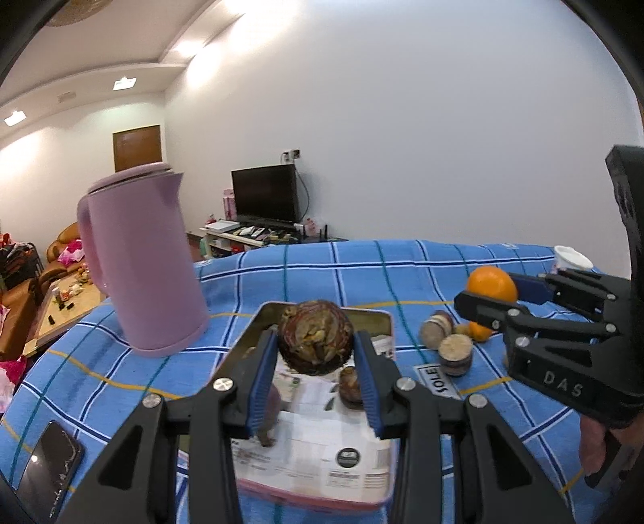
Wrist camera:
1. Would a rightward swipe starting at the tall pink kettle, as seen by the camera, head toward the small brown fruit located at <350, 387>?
Yes.
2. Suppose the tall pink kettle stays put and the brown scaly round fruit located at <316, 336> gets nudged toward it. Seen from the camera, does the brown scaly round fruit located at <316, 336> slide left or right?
Left.
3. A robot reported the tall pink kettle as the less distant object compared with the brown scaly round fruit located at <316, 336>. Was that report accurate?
No.
